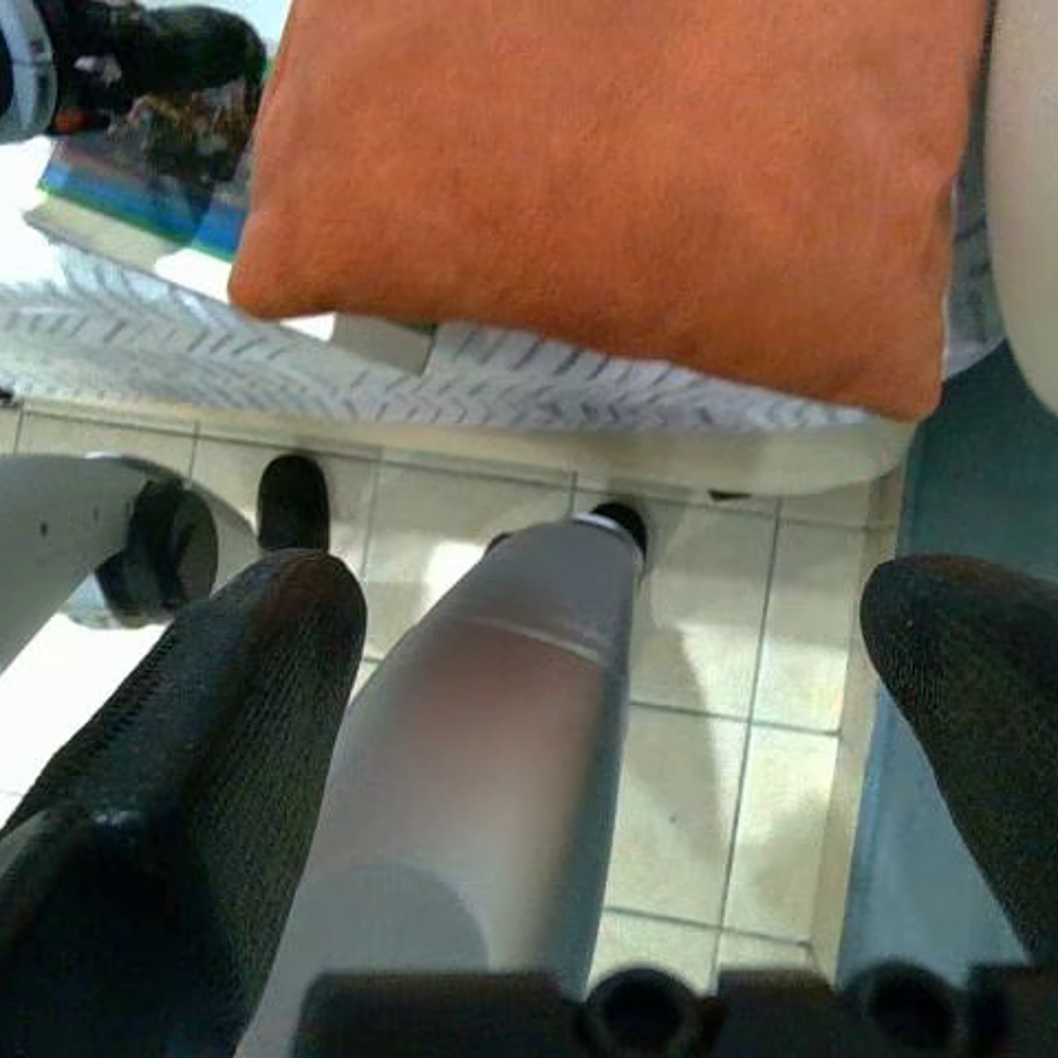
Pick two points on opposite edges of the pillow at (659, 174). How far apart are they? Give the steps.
True span ≈ 22.3 cm
Edge pixels: (259, 125), (948, 210)
Apparent span = √((948 - 259)² + (210 - 125)²) = 694 px
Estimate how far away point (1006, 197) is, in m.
0.28
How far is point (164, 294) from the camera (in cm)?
40.9
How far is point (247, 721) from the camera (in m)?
0.07
